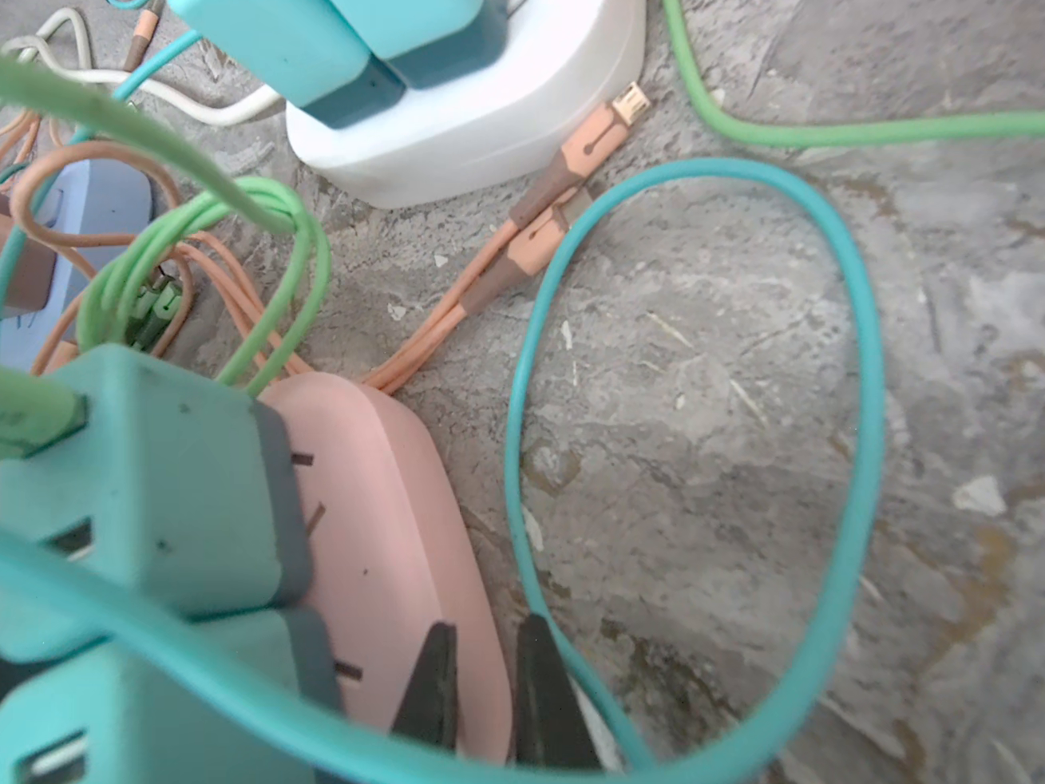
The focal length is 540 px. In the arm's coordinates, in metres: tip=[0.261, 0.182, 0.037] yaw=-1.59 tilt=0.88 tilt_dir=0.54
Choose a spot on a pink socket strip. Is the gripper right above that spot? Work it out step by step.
Pink socket strip: pixel (400, 539)
Where the gripper would land: (480, 644)
Gap right in the picture ≈ -0.011 m
Gap up in the picture ≈ 0.017 m
Picture right, in the arm's axes = (cos(yaw), sin(yaw)) = (cos(-1.59), sin(-1.59)) = (-0.019, -1.000)
Picture up, in the arm's axes = (-sin(yaw), cos(yaw)) = (1.000, -0.019)
Move = gap right × picture right + gap up × picture up = -0.011 × (-0.019, -1.000) + 0.017 × (1.000, -0.019) = (0.017, 0.011) m
Target = tip + move = (0.261, 0.182) + (0.017, 0.011) = (0.278, 0.193) m
Length of the move = √(0.017² + 0.011²) = 0.02025 m
Lined up (within 0.02 m)? 0.02025 ≥ 0.02, so no
